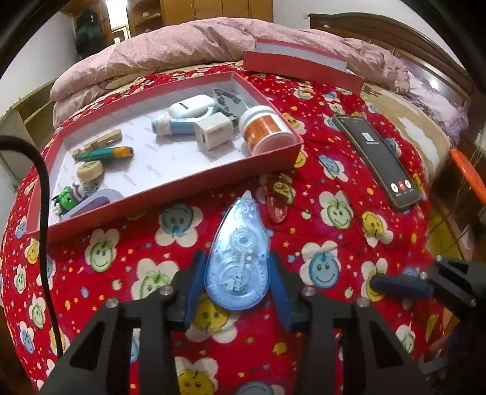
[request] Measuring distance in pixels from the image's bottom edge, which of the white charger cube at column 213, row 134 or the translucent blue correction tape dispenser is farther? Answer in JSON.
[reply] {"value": "the white charger cube"}
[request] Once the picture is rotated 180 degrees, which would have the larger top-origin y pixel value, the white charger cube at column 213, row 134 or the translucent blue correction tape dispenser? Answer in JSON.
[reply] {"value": "the white charger cube"}
